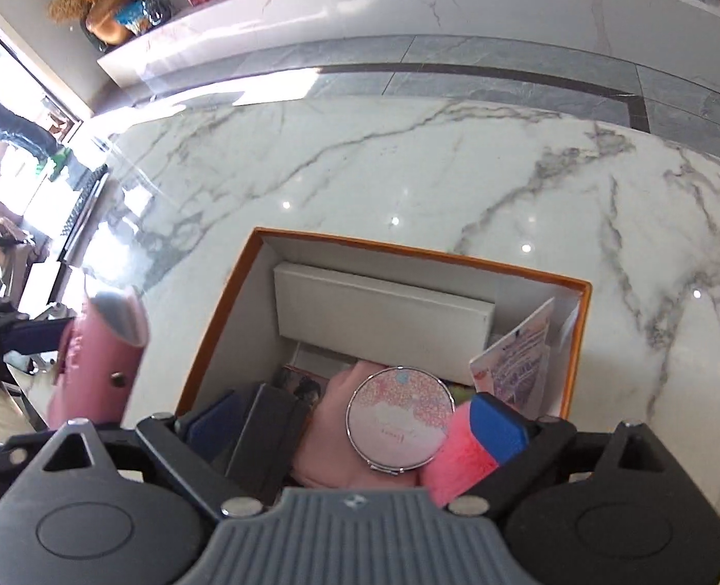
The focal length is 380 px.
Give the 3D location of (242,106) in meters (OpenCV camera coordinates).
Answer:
(-0.181, -0.289, 0.527)

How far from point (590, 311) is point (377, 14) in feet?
4.776

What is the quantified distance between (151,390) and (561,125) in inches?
20.30

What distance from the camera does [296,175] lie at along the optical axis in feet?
1.352

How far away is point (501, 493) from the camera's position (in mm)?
63

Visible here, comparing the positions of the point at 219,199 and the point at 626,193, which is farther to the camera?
the point at 219,199

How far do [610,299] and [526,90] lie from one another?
867mm

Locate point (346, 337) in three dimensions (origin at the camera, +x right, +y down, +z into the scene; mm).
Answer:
(-10, 32, 273)

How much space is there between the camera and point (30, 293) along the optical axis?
1.860 ft

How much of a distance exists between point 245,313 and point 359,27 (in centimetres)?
152.5

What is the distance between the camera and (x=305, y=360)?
312 millimetres

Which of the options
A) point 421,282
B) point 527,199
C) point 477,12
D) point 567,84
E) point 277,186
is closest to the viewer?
point 421,282

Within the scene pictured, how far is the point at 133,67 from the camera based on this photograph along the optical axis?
1929mm

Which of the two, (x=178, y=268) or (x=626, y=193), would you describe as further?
(x=178, y=268)

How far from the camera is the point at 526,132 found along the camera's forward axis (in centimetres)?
32.5

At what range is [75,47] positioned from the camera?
5.521 feet

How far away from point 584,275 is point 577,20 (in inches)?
42.80

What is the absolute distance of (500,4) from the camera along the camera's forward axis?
2.991ft

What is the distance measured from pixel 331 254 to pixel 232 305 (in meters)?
0.073

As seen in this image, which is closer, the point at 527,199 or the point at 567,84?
the point at 527,199

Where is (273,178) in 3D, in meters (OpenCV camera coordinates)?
(-0.101, -0.133, 0.426)

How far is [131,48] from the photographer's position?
174.2 centimetres

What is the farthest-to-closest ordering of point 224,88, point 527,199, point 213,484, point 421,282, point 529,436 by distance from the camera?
point 224,88, point 527,199, point 421,282, point 529,436, point 213,484
